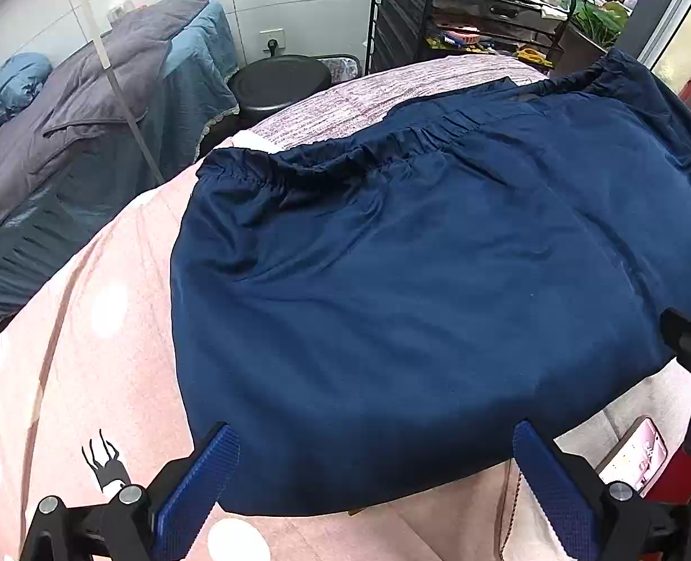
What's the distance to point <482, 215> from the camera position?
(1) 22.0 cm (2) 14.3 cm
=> 1
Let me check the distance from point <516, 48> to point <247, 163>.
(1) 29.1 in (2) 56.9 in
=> 1
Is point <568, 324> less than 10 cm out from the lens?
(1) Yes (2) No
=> 2
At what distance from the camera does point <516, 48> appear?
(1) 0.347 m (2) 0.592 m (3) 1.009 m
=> 2
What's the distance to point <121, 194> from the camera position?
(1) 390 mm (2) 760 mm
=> 2
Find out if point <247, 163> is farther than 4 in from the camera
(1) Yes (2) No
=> 1
